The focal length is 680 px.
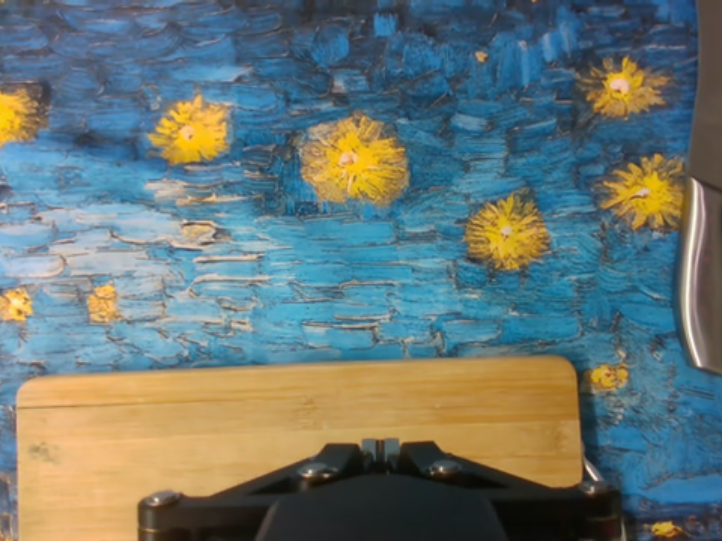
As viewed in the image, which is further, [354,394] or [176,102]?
[176,102]

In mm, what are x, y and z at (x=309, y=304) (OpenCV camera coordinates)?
(-33, 21, 430)

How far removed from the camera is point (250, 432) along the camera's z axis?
412 mm

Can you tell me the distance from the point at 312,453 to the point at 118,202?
0.198 meters

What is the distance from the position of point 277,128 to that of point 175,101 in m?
0.067

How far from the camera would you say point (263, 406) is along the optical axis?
0.413 meters

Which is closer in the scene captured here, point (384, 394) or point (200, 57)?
point (384, 394)

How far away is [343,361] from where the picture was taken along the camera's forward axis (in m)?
0.427

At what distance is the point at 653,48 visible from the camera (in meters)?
0.429

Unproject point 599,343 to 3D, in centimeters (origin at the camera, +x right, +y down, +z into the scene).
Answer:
(15.0, 4.6, 42.2)

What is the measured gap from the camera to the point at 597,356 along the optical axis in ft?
1.384

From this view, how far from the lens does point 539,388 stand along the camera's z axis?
40.8 centimetres

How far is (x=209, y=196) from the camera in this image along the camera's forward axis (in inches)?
17.11

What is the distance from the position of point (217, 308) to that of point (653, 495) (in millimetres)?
295

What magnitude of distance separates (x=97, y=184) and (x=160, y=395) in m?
0.139

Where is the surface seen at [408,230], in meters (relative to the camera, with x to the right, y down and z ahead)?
(0.030, -0.025, 0.430)

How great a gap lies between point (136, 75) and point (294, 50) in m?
0.101

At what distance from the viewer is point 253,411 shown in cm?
41.3

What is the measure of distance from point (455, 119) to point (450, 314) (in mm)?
125

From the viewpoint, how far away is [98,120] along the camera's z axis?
43.9 cm

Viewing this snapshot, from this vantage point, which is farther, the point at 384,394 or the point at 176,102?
the point at 176,102
